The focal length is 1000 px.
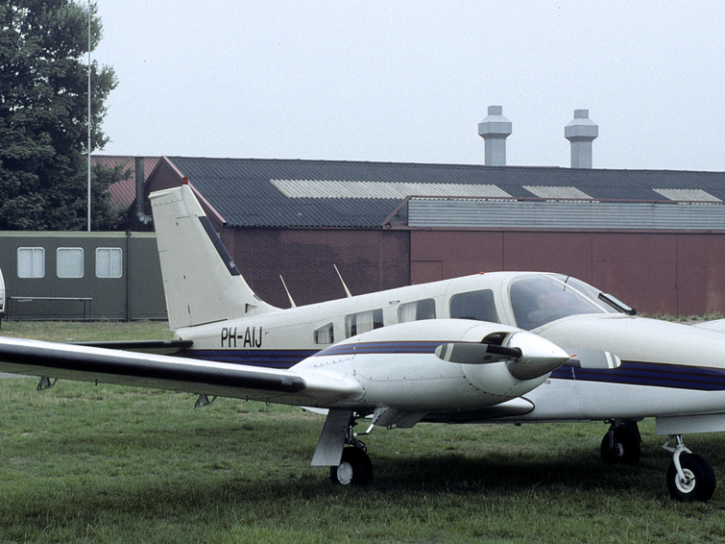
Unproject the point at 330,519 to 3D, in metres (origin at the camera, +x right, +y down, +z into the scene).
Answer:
(-0.25, 1.95, 7.85)

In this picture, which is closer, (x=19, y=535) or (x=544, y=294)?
(x=19, y=535)

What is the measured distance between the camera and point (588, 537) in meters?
7.19

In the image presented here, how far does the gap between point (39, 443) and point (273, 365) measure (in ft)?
9.56

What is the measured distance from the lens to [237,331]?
38.4ft

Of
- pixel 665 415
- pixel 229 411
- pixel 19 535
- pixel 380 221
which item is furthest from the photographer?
pixel 380 221

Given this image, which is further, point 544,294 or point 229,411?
point 229,411

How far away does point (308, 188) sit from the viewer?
3930 cm

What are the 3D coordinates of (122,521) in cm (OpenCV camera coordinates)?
(-187, 194, 778)

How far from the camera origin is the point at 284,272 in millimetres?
35211

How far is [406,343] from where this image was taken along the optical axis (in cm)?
855

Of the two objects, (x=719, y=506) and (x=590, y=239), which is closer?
(x=719, y=506)

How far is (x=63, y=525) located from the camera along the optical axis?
7.63m

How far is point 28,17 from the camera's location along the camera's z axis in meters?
46.9

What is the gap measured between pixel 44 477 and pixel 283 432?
358 centimetres

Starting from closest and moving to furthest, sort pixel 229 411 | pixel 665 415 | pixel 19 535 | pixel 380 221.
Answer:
1. pixel 19 535
2. pixel 665 415
3. pixel 229 411
4. pixel 380 221

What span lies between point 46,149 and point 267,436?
114ft

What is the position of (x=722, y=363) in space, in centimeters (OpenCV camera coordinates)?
(300, 76, 833)

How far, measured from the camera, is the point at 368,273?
35.9 metres

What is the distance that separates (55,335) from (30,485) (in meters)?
18.1

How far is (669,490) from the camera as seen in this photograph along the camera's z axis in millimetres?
8464

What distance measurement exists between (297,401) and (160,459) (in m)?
2.61

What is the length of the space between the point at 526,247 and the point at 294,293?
8631 millimetres
